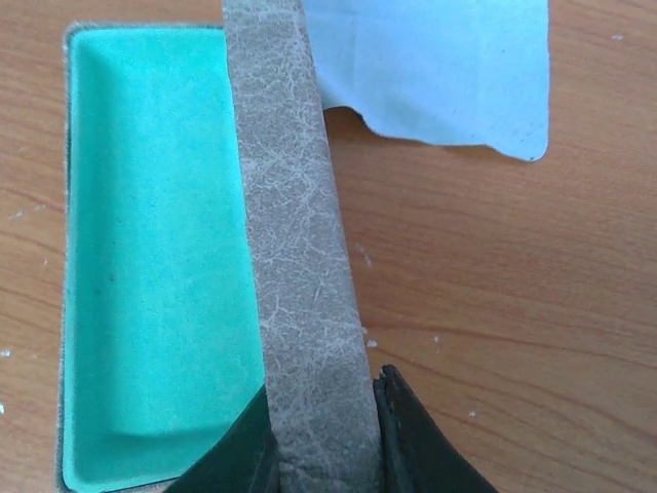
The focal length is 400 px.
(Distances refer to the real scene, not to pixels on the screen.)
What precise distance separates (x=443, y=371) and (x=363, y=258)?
0.05m

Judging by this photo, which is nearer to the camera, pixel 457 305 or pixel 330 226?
pixel 330 226

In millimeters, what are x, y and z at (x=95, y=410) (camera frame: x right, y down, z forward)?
(-72, 52, 124)

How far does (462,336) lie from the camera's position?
14.9 cm

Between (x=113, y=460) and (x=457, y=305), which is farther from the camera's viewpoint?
(x=457, y=305)

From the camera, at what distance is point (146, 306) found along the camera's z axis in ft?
0.48

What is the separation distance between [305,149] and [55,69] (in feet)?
0.50

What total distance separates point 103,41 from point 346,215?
112 mm

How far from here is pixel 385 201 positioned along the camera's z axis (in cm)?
16.1

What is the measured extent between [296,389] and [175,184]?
4.15 inches

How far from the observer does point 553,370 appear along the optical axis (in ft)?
0.48

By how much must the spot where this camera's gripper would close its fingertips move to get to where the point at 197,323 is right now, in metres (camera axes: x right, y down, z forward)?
(-0.049, -0.004, 0.051)

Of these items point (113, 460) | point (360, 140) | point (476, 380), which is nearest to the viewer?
point (113, 460)

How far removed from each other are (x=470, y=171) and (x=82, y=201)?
0.484 ft

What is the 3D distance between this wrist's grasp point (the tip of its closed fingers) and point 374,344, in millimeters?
54

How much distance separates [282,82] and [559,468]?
15.5 centimetres

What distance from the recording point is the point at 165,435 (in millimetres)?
132

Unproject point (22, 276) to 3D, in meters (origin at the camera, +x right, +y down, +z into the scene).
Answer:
(-0.116, 0.012, 0.150)

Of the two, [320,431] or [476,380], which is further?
[476,380]

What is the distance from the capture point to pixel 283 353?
0.07 meters

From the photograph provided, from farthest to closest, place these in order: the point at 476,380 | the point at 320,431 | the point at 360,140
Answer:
the point at 360,140 → the point at 476,380 → the point at 320,431

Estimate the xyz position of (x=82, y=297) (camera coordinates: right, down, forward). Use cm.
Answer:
(-8.1, 1.7, 13.1)

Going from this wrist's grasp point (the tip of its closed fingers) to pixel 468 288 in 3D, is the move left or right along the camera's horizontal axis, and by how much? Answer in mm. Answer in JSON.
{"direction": "right", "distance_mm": 52}

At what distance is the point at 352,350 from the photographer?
0.08 metres

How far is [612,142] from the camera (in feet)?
0.56

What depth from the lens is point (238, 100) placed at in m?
0.09

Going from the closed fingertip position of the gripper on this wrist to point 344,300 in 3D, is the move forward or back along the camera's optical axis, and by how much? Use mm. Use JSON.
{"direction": "back", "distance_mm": 17}
